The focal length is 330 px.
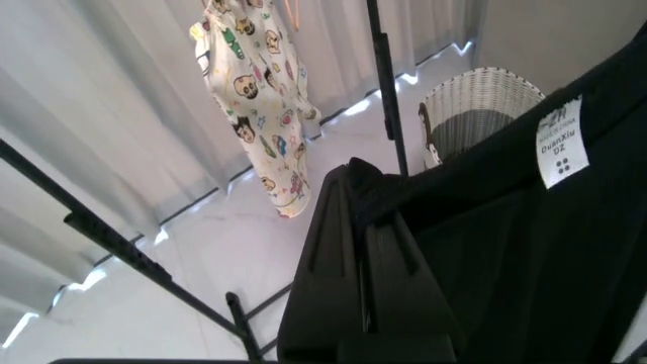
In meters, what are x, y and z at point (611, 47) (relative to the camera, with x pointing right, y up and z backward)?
(1.051, 0.499, -1.175)

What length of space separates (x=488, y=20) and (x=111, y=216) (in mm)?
1872

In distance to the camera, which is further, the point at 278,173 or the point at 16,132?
the point at 16,132

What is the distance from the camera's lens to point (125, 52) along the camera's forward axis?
1026 millimetres

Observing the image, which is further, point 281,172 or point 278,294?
point 278,294

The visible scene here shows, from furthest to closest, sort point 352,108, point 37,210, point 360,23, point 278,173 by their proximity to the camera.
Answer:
point 352,108 → point 360,23 → point 37,210 → point 278,173

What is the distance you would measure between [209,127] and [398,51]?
38.75 inches

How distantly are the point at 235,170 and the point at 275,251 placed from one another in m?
0.460

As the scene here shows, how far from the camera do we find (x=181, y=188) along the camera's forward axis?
1.444 meters

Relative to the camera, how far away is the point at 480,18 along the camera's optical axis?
1548 mm

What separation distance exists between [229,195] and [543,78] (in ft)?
4.916

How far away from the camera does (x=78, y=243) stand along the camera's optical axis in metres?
1.331

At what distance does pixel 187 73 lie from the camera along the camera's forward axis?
116.6cm

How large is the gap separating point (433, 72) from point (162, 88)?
132.4cm

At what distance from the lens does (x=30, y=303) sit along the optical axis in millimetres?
1314

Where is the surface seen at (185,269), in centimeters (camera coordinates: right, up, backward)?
(-56.0, -35.2, -135.8)

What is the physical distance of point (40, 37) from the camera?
90.3cm

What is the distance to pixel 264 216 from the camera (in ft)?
4.680

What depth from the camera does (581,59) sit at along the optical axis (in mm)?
1272

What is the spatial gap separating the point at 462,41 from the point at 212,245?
1.642 m

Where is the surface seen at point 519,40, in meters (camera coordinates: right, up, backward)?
(0.881, 0.638, -1.441)

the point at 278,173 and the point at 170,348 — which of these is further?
the point at 170,348

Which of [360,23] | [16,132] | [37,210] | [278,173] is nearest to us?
[278,173]
